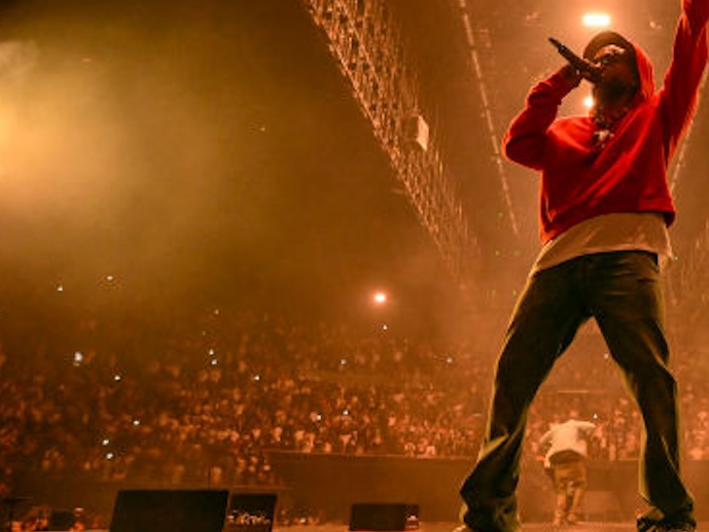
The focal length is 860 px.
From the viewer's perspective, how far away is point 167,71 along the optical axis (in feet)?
33.7

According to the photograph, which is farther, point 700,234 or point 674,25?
point 700,234

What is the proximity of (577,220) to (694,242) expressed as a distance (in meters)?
17.7

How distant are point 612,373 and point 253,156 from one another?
48.1 ft

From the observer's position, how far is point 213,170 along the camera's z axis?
13429mm

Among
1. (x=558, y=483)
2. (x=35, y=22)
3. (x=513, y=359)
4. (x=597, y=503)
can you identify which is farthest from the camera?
(x=597, y=503)

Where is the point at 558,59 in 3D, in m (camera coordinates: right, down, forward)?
(3.07, -3.14, 12.53)

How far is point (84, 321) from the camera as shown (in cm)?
1813

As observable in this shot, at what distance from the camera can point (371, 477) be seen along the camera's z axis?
55.8ft

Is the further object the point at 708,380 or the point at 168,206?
the point at 708,380

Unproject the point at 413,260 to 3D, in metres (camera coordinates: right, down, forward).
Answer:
(1.23, -0.11, 17.41)

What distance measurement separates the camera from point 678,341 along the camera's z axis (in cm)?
2169

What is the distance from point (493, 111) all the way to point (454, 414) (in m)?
8.27

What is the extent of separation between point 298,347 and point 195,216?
5.29 m

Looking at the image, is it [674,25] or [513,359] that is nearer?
[513,359]

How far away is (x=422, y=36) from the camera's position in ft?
39.8

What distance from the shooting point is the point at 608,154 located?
9.74ft

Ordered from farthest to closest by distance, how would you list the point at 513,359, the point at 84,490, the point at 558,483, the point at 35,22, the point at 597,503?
the point at 597,503 → the point at 84,490 → the point at 558,483 → the point at 35,22 → the point at 513,359

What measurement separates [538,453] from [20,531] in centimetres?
1062

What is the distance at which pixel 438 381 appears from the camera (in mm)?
21086

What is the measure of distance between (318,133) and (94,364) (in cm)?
857

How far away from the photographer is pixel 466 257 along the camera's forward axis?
19.8m

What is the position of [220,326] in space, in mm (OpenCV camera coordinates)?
(-2569, 1183, 19408)
